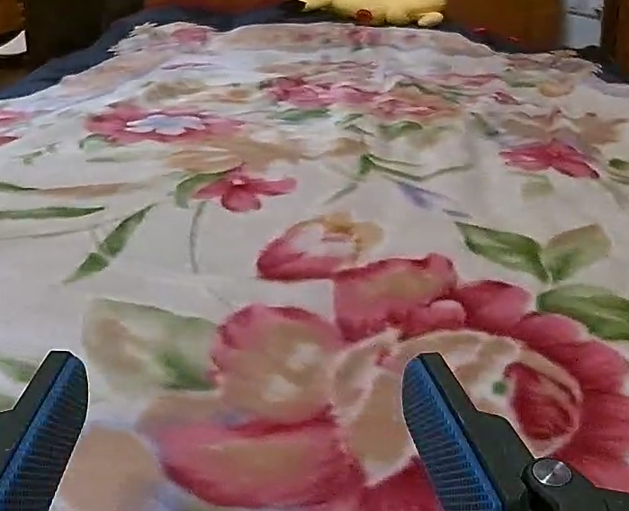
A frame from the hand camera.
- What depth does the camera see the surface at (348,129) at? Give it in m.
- 0.686 meters.
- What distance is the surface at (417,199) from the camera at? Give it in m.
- 0.499 meters.
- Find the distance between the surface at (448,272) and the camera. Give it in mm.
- 377 millimeters.
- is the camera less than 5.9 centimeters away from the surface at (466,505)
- No.
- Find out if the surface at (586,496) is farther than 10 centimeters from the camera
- No.
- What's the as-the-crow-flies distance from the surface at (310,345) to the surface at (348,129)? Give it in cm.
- 44.2 centimeters.
